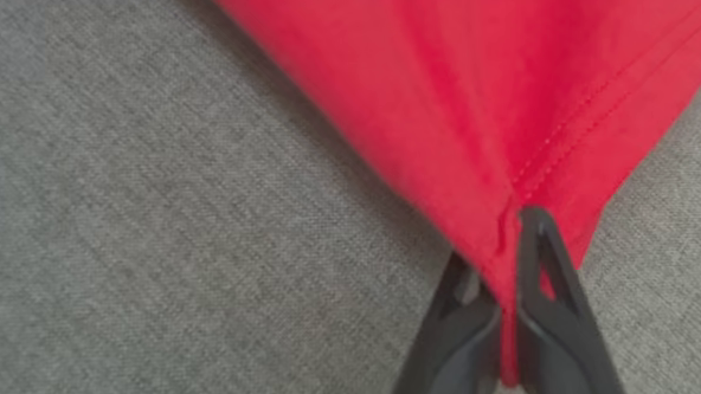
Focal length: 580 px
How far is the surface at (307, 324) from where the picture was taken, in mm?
134
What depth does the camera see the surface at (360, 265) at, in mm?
136
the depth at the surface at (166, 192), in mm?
144
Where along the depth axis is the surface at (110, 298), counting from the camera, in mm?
138
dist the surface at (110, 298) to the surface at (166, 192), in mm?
25
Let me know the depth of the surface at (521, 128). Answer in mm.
142
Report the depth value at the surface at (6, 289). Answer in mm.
140
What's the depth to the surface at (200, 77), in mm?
152
